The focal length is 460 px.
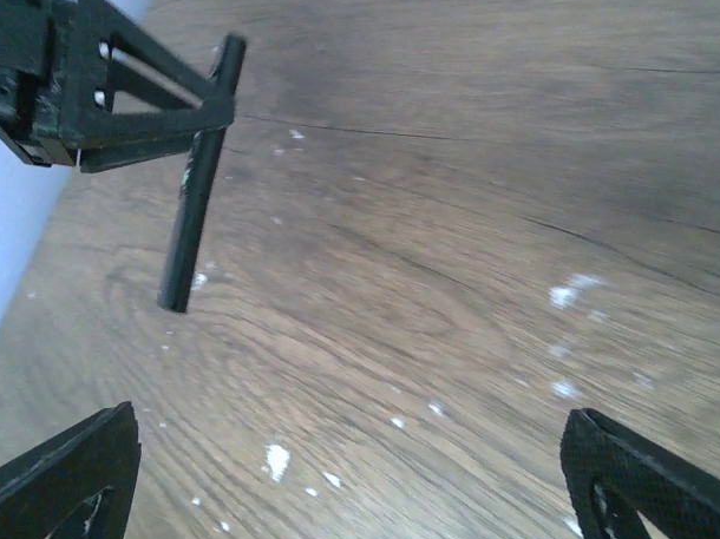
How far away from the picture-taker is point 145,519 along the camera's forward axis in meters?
0.333

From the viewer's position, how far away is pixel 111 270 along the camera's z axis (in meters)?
0.458

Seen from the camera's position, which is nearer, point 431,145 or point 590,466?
point 590,466

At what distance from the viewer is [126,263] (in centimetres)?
44.4

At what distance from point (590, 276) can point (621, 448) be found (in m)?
0.159

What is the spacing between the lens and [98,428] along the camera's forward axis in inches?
3.15

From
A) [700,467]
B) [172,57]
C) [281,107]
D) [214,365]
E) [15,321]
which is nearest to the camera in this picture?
[700,467]

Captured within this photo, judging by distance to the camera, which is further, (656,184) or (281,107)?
(281,107)

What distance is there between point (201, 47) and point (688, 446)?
1.705 feet

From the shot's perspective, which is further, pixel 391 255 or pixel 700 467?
pixel 391 255

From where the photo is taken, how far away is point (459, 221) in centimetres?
26.0

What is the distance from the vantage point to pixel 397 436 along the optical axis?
0.245 m

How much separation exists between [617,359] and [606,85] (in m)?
0.138

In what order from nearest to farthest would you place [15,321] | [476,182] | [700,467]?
[700,467]
[476,182]
[15,321]

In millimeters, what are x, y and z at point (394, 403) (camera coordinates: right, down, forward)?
(19, 73, 251)

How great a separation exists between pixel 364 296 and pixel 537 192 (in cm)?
11.4

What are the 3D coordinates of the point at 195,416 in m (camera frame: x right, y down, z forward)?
(-0.121, 0.108, 0.334)

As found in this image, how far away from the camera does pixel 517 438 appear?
8.37 inches

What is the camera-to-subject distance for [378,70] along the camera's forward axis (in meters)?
0.328

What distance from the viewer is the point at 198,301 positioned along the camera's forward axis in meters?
0.367

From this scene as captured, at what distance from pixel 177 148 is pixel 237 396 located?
0.555ft

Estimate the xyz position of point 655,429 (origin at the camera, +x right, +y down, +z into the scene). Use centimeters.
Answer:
(11.9, 6.5, 18.5)

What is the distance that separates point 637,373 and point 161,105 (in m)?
0.275
